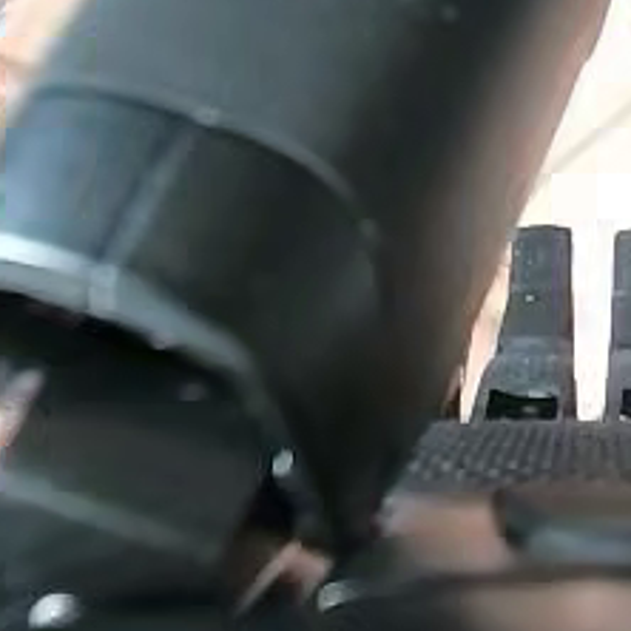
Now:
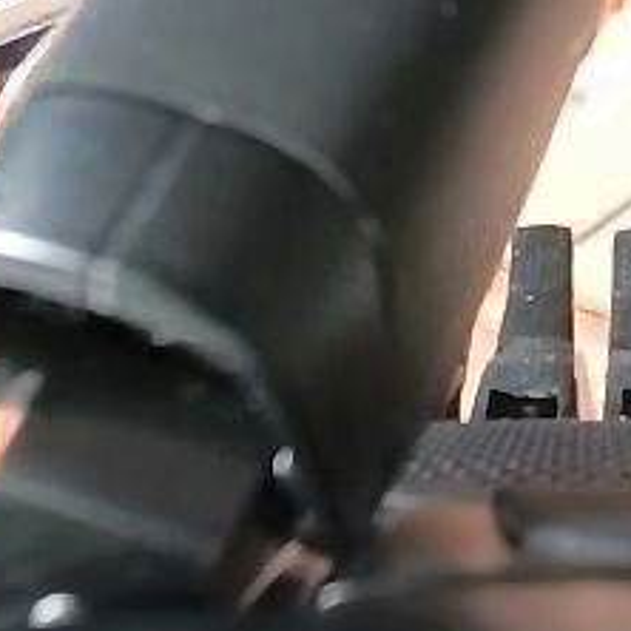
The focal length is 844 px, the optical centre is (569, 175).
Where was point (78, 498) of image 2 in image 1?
on the gripper
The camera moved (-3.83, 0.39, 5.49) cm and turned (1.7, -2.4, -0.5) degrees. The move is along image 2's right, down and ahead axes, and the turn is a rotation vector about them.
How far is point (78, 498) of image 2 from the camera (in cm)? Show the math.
Same point in image 1: it moves with the camera, so can't triangulate
Depth by eye: about 5.0 cm
